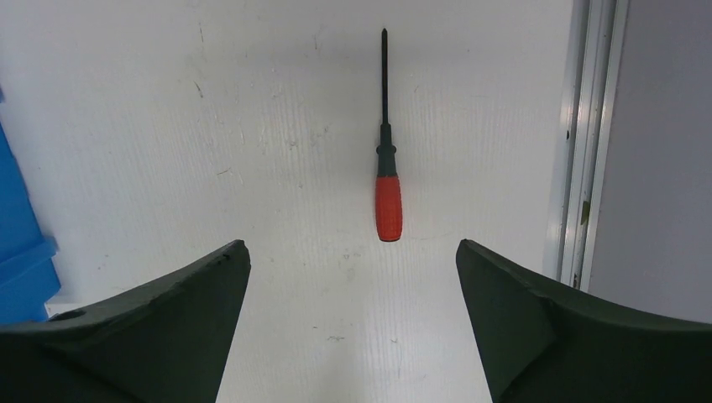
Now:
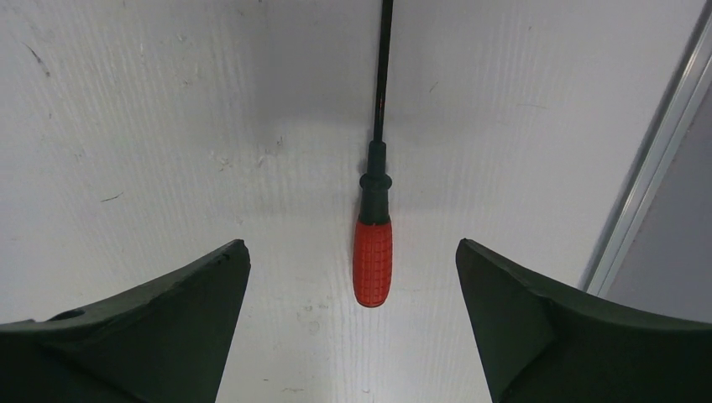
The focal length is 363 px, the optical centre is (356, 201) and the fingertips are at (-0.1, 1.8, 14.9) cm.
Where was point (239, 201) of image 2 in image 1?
[301, 170]
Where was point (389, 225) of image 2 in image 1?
[397, 177]
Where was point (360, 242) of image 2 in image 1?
[379, 190]
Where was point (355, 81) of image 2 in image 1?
[369, 88]
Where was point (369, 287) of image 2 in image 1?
[386, 224]
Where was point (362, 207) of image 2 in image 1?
[378, 168]
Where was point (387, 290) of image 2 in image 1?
[400, 228]
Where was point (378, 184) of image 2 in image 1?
[388, 149]
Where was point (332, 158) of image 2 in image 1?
[358, 138]
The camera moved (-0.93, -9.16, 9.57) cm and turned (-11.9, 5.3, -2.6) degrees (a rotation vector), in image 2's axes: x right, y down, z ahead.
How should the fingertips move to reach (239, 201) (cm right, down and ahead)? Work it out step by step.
In image 1: (301, 170)
Lens distortion: small
Corrected for the turn = (301, 170) rotated by (11.9, -5.3, 2.6) degrees = (266, 87)
Disparity in y = 87 - 201 = -114 px
Pixels from centre = 87 - 201 = -114 px
Depth = (focal length * move down - pixels from centre * move ahead) / disparity = (363 * (-9.16) - (-114) * 9.57) / (-114) = (-3325.08 - (-1090.98)) / (-114) = -2234.1 / (-114) = 19.6 cm
Right of the camera = (x - centre x) * depth / focal length = (239 - 356) * 19.6 / 363 = -6.3 cm
Down from the camera = (y - centre y) * depth / focal length = (201 - 201) * 19.6 / 363 = 0.0 cm
From the fingertips = (right, down, depth) - fingertips = (-6.3, 0.0, 19.6) - (-0.1, 1.8, 14.9) = (-6.2, -1.8, 4.7) cm
Would closing now pinch that exact spot? no
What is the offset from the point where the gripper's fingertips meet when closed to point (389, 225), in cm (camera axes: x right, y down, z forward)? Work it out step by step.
In image 1: (397, 177)
Lens distortion: small
Corrected for the turn = (397, 177) rotated by (11.9, -5.3, 2.6) degrees = (367, 101)
Disparity in y = 101 - 225 = -124 px
Pixels from centre = 101 - 201 = -100 px
Depth = (focal length * move down - pixels from centre * move ahead) / disparity = (363 * (-9.16) - (-100) * 9.57) / (-124) = (-3325.08 - (-957)) / (-124) = -2368.08 / (-124) = 19.1 cm
Right of the camera = (x - centre x) * depth / focal length = (389 - 356) * 19.1 / 363 = 1.7 cm
Down from the camera = (y - centre y) * depth / focal length = (225 - 201) * 19.1 / 363 = 1.3 cm
From the fingertips = (right, down, depth) - fingertips = (1.7, 1.3, 19.1) - (-0.1, 1.8, 14.9) = (1.8, -0.5, 4.2) cm
Would closing now pinch that exact spot? no
